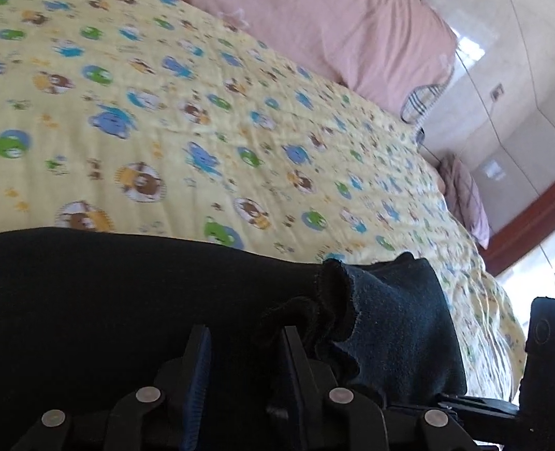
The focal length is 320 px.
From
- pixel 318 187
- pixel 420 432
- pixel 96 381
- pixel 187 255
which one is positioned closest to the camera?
pixel 420 432

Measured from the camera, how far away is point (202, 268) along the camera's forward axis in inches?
5.46

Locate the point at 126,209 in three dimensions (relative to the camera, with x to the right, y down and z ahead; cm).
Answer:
(-8.7, -1.0, 17.0)

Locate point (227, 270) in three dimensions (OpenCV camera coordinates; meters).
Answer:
(-0.023, 0.021, 0.146)

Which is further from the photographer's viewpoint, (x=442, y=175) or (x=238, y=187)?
(x=442, y=175)

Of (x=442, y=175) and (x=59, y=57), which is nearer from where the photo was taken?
(x=59, y=57)

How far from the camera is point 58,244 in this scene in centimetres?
10.5

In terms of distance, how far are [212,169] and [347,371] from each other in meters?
0.18

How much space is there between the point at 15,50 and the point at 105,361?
255 mm

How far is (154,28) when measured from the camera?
0.31 meters

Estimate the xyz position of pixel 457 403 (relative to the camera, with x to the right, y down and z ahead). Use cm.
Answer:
(11.8, 10.7, 15.4)

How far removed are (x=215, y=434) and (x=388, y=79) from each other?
0.82 m

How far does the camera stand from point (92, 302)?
0.10 meters

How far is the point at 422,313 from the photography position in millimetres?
185

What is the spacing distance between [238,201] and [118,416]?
0.20 meters

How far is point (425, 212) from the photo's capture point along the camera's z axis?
0.55 m

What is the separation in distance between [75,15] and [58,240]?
0.965 ft

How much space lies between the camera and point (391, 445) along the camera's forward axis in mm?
63

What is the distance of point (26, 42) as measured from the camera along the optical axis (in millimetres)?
174

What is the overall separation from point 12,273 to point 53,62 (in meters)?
0.20

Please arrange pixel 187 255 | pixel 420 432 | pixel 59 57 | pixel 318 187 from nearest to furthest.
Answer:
pixel 420 432
pixel 187 255
pixel 59 57
pixel 318 187

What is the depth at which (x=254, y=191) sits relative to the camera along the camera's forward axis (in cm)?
26.8

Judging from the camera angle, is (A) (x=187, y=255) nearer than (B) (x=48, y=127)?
Yes
